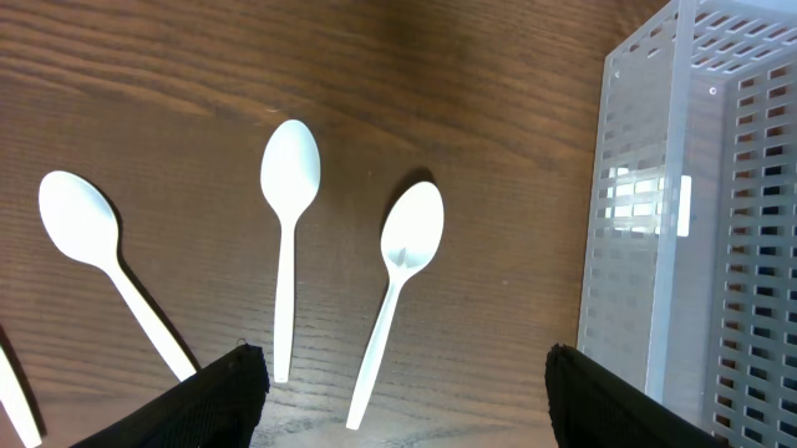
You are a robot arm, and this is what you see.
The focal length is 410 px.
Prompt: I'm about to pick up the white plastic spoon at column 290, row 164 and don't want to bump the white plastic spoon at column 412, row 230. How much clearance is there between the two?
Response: 4 cm.

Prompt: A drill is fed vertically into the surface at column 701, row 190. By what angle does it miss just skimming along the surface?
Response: 89°.

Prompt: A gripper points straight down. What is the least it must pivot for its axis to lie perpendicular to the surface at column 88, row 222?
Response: 1°.

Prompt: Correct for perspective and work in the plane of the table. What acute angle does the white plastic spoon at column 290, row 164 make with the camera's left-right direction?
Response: 89°.

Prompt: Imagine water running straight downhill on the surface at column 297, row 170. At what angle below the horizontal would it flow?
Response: 5°.

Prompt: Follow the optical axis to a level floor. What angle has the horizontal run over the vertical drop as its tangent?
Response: 7°.

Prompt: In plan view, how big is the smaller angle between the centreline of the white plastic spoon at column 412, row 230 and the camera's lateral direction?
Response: 67°.

